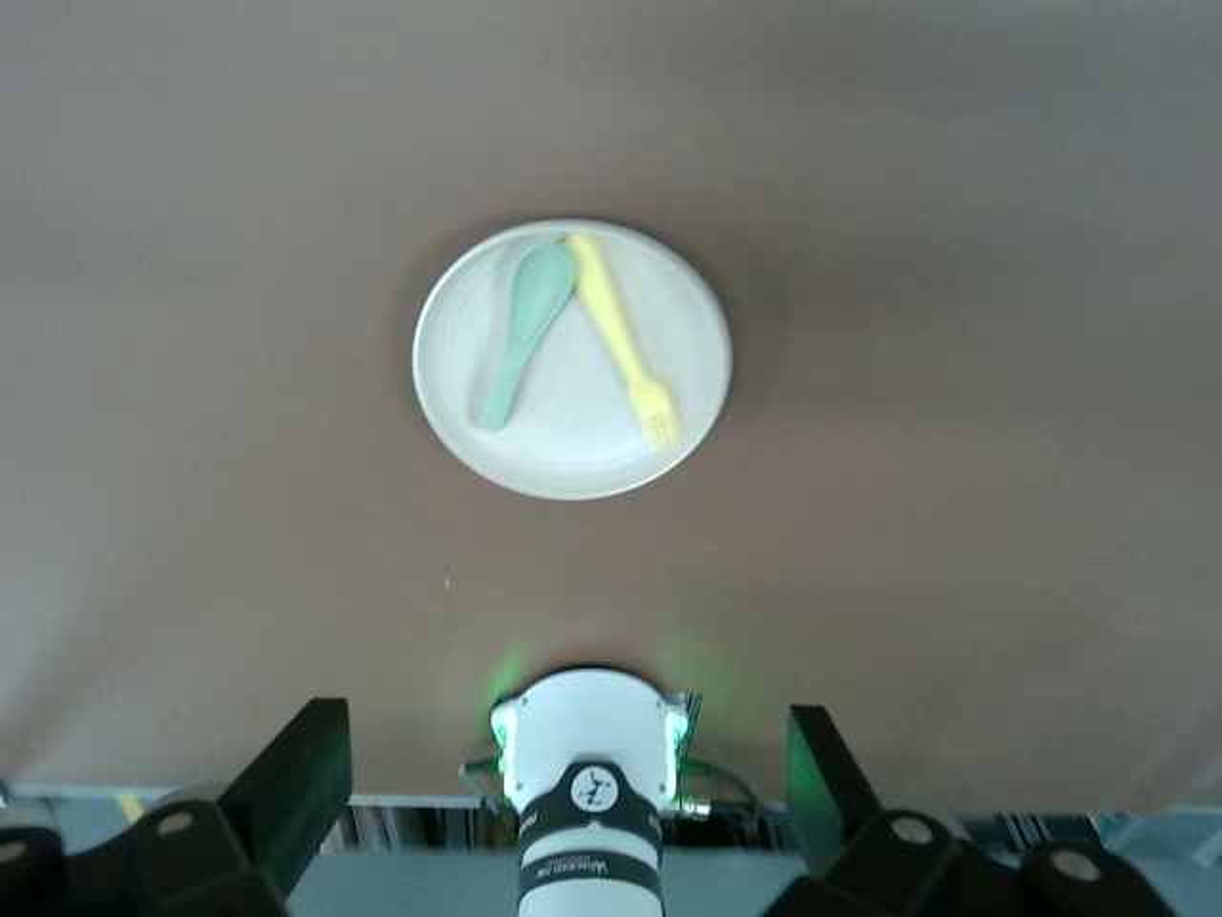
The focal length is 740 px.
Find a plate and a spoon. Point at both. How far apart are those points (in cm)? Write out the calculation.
Plate: at (569, 444), depth ≈ 52.4 cm
Spoon: at (545, 277), depth ≈ 44.2 cm
Difference across the image ≈ 9.7 cm
Depth difference = 52.4 − 44.2 = 8.2 cm
Total distance = √(difference across the image² + depth difference²) = √(9.7² + 8.2²) = 12.7 cm
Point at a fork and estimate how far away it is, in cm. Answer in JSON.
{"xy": [652, 400], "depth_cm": 49.8}
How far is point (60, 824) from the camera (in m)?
0.80
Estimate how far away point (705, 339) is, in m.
0.47
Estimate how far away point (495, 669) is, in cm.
67.5
